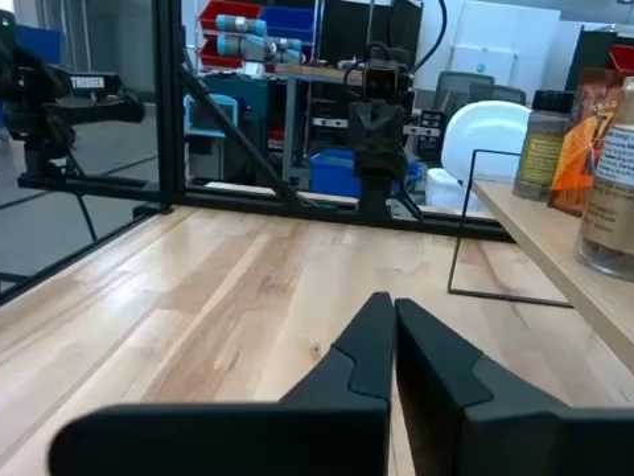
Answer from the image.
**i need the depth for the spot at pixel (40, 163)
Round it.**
3 feet.

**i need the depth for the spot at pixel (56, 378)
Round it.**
1 foot.

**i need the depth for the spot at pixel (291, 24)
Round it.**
13 feet.

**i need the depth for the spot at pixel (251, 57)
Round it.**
8 feet.

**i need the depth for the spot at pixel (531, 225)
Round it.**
1 foot.

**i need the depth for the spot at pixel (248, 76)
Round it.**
8 feet.

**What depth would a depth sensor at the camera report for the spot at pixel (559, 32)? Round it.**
15 feet.

